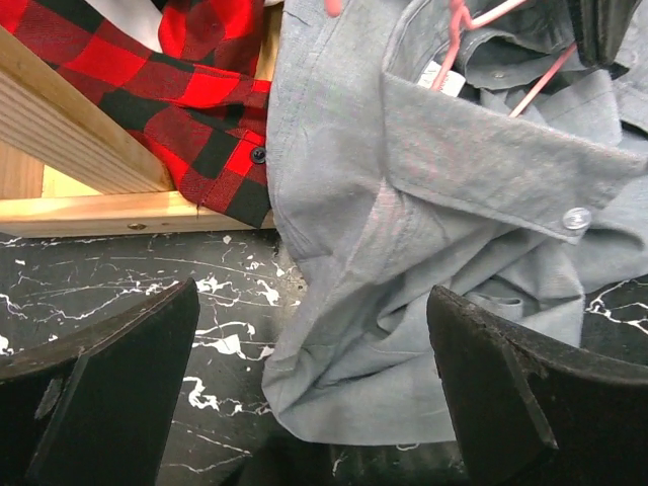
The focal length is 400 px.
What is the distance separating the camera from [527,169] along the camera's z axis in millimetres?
164

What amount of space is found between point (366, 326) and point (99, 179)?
18.2cm

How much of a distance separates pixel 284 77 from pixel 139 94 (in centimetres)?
10.3

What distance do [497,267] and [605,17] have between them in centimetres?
14.3

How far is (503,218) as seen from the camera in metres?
0.178

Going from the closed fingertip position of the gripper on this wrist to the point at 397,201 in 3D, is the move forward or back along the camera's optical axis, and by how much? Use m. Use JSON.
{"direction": "forward", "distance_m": 0.026}

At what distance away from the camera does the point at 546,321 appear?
0.686ft

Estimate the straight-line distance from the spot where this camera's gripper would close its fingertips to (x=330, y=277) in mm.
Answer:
53

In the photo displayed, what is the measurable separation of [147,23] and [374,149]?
0.226 m

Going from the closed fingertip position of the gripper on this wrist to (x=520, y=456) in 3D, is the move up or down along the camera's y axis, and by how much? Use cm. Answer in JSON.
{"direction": "down", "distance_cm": 2.4}

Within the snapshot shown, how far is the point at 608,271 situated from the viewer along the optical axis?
26.3 cm

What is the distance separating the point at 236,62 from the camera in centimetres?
29.3

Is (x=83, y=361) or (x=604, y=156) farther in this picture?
(x=604, y=156)

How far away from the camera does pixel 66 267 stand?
12.15 inches

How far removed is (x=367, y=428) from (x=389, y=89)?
178 millimetres

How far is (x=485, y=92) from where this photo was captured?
267 mm

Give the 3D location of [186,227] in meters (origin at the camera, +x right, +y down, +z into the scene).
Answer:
(-0.095, -0.013, 0.291)

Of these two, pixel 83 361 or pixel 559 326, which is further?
pixel 559 326

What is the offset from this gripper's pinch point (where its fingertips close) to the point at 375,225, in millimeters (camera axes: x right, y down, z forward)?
(28, -28, 28)

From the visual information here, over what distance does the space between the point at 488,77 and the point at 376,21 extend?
8.8cm

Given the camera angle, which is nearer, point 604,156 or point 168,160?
point 604,156

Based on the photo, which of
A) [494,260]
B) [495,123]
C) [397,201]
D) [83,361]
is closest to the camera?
[83,361]

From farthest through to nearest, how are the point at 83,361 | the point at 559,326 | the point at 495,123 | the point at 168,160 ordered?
1. the point at 168,160
2. the point at 559,326
3. the point at 495,123
4. the point at 83,361

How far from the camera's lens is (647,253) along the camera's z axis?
25.2cm

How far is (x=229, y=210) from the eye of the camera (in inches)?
9.81

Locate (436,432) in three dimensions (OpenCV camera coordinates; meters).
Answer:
(0.066, 0.102, 0.215)

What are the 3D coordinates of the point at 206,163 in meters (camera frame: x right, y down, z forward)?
(-0.072, -0.053, 0.258)
